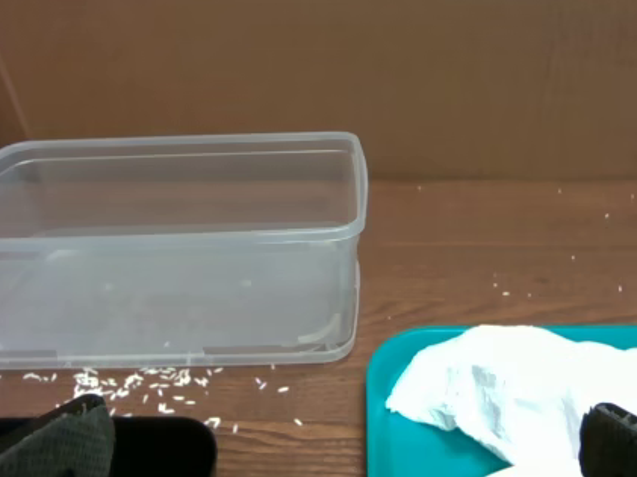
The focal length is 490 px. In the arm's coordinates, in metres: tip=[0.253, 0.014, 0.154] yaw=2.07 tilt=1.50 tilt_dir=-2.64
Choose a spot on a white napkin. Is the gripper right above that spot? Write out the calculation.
White napkin: pixel (507, 383)
Going straight down, the gripper lands: below the image
Gap right in the image ~ 0.083 m
Gap up in the image ~ 0.127 m
Image right, in the arm's axes = (cos(yaw), sin(yaw)) = (cos(2.07), sin(2.07)) = (-0.479, 0.878)
Image up, in the arm's axes = (-sin(yaw), cos(yaw)) = (-0.878, -0.479)
Move = gap right * image right + gap up * image up = 0.083 * (-0.479, 0.878) + 0.127 * (-0.878, -0.479) = (-0.151, 0.012) m
Goal = tip + move = (0.253, 0.014) + (-0.151, 0.012) = (0.102, 0.026) m
Length of the move = sqrt((-0.151)**2 + 0.012**2) = 0.151 m
Lined up (within 0.02 m)? 0.151 >= 0.02, so no
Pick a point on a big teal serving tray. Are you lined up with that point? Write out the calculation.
Big teal serving tray: pixel (427, 461)
Going straight down, the gripper lands: below the image
Gap right in the image ~ 0.041 m
Gap up in the image ~ 0.109 m
Image right, in the arm's axes = (cos(yaw), sin(yaw)) = (cos(2.07), sin(2.07)) = (-0.479, 0.878)
Image up, in the arm's axes = (-sin(yaw), cos(yaw)) = (-0.878, -0.479)
Move = gap right * image right + gap up * image up = 0.041 * (-0.479, 0.878) + 0.109 * (-0.878, -0.479) = (-0.115, -0.016) m
Goal = tip + move = (0.253, 0.014) + (-0.115, -0.016) = (0.138, -0.002) m
Length of the move = sqrt((-0.115)**2 + (-0.016)**2) = 0.116 m
Lined up (within 0.02 m)? 0.116 >= 0.02, so no
